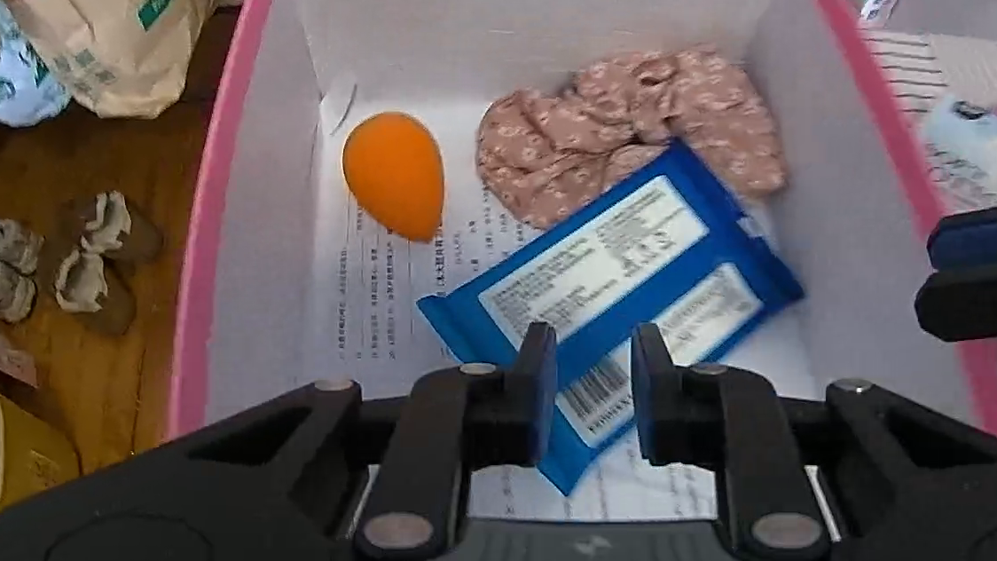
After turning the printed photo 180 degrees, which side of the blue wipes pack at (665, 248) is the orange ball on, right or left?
right

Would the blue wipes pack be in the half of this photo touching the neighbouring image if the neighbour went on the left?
no

